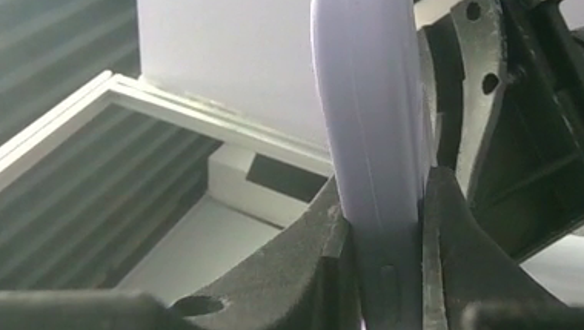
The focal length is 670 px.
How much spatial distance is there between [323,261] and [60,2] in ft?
9.164

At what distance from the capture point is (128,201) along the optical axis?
11.505 ft

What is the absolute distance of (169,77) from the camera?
102.9 cm

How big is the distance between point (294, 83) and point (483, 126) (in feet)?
2.254

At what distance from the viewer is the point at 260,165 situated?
1101 millimetres

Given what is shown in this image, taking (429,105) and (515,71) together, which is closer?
(515,71)

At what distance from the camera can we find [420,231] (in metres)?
0.106

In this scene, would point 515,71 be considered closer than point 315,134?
Yes

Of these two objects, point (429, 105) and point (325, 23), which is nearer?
point (325, 23)

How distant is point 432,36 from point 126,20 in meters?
2.932

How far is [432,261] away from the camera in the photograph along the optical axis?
3.55 inches

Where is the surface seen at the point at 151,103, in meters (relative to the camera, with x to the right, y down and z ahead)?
(-0.200, -0.092, 1.028)

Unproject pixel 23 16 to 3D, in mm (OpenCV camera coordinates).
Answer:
(-935, -537, 2541)

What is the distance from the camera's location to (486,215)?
23.4 centimetres

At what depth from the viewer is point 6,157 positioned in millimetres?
918

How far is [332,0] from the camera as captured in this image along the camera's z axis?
90mm

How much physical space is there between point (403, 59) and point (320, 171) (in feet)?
2.836

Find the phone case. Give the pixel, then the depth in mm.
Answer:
(375,82), 91 mm
